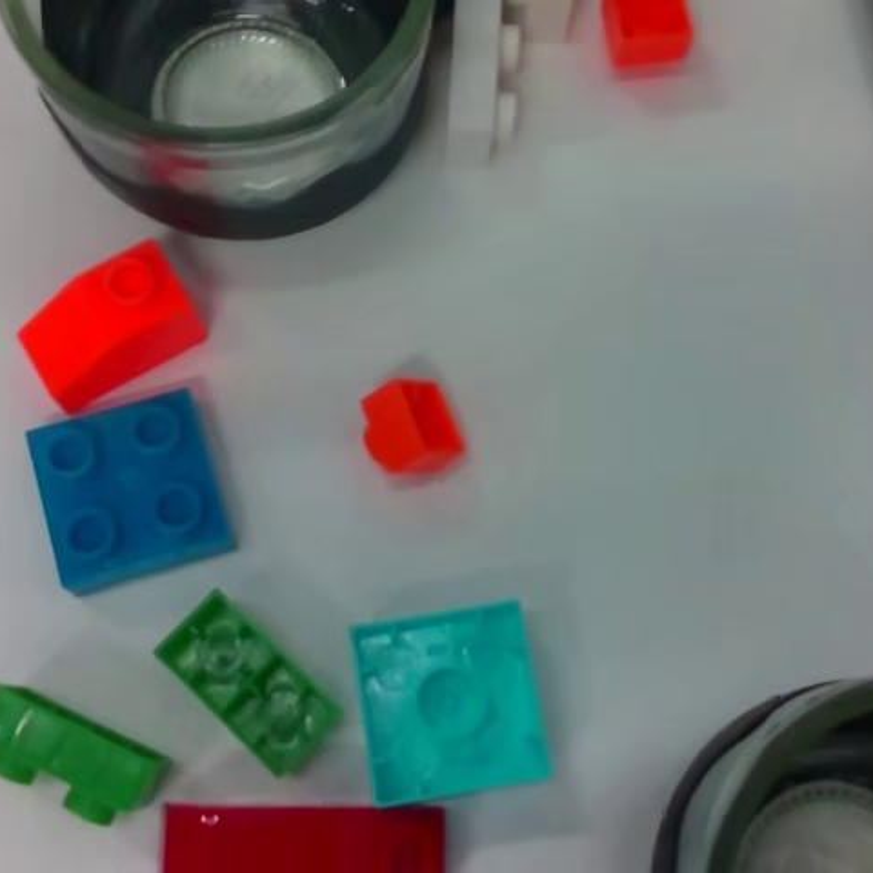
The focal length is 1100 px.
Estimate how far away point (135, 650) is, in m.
0.204
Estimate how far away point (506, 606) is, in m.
0.199
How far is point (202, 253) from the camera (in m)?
0.226
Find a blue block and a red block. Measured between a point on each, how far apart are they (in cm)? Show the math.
Blue block: pixel (133, 508), depth ~ 20.3 cm
Red block: pixel (126, 317), depth ~ 20.4 cm
Difference across the image ~ 3.5 cm
Depth difference = 20.4 - 20.3 = 0.1 cm
Total distance = sqrt(difference across the image**2 + depth difference**2) = sqrt(3.5**2 + 0.1**2) = 3.5 cm
